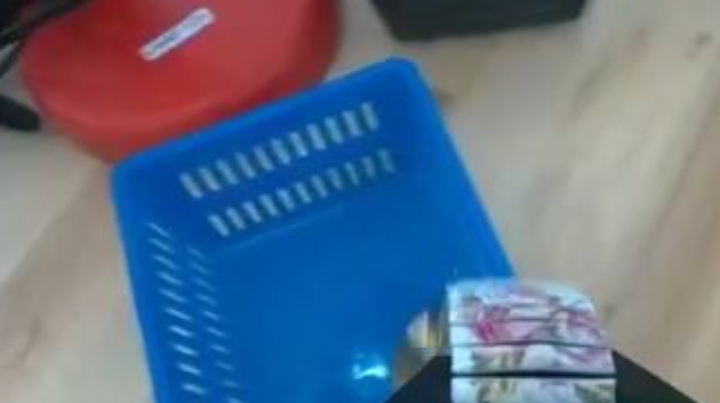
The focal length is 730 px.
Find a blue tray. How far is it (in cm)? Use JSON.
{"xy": [306, 225], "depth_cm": 29.5}
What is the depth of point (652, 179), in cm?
29.4
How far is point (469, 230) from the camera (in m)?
0.237
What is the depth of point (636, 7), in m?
0.331
